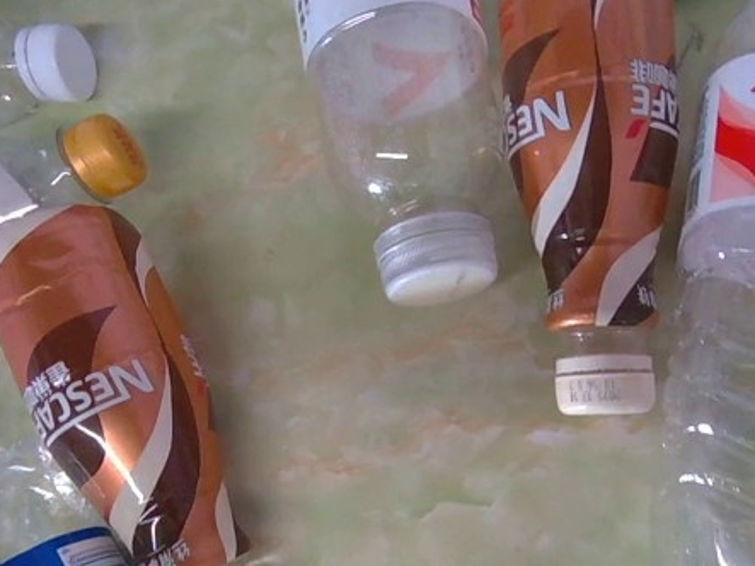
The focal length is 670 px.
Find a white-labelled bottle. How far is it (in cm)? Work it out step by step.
Position in the image: (394, 41)
Opposite edges: (324, 135), (497, 104)
Size in the image = √((497 - 324)² + (135 - 104)²) = 176 px
True size ≈ 6.0 cm
Depth = focal length × true size / size in the image = 670 × 6.0 / 176 = 22.8 cm
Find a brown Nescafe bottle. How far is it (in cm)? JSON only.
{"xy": [97, 352], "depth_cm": 21.6}
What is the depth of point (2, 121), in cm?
30.9
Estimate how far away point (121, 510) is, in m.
0.22
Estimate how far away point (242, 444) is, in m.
0.26
